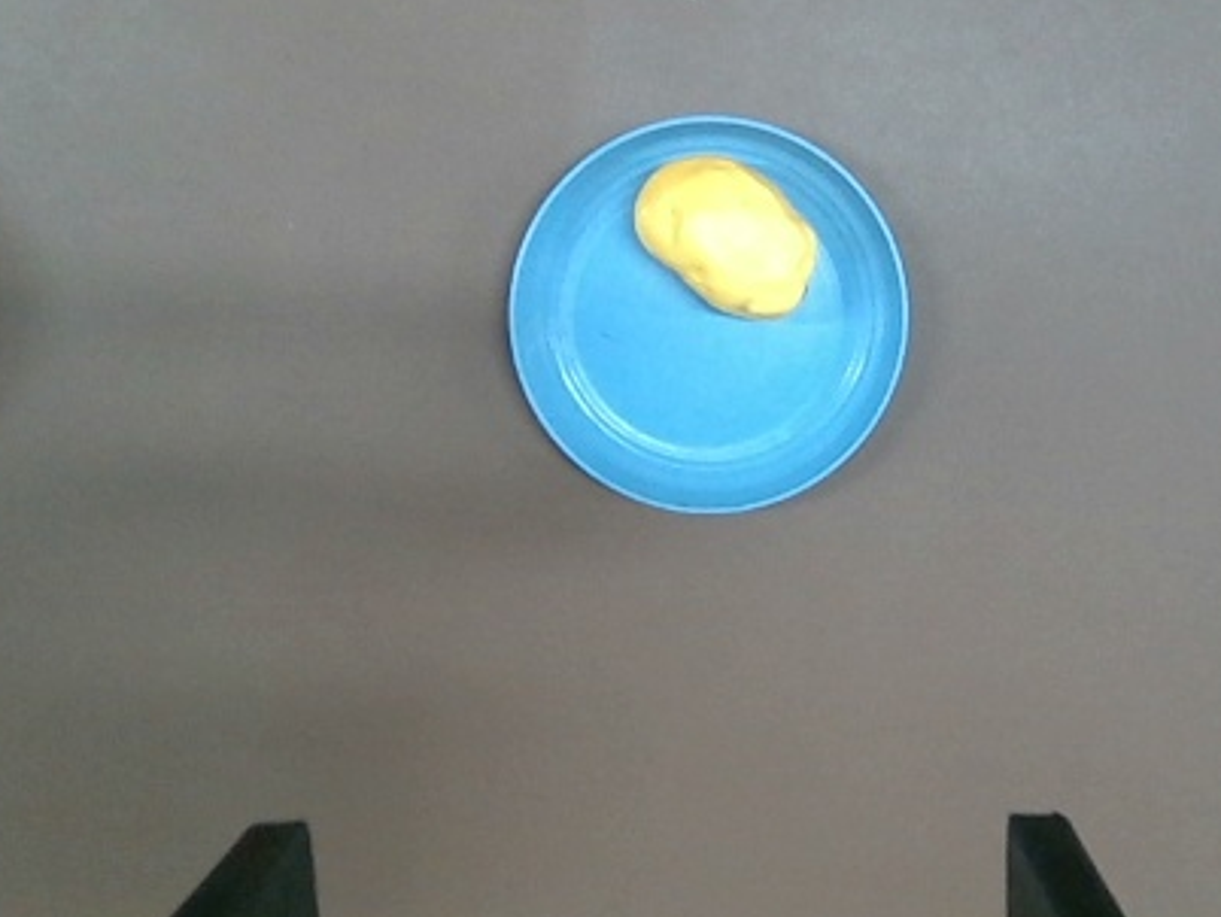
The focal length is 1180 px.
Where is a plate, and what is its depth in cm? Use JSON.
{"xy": [703, 411], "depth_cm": 60.5}
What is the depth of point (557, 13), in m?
0.574
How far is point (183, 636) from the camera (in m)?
0.634
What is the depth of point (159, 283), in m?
0.598
